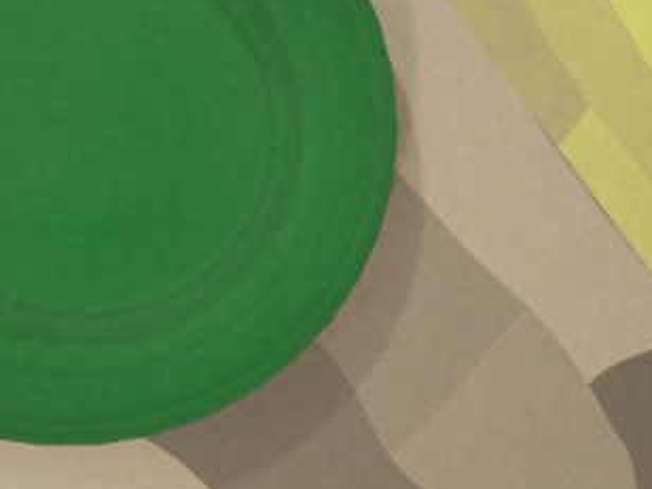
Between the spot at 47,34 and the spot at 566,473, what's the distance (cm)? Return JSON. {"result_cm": 25.8}
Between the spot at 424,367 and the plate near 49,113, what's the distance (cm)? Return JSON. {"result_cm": 16.3}
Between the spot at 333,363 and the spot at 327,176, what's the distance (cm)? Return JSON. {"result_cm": 7.2}
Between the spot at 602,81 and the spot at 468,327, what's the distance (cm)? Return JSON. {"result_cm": 10.7}
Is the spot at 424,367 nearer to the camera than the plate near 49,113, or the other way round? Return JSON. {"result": "plate near 49,113"}
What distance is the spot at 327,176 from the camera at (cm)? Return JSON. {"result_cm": 28.9}
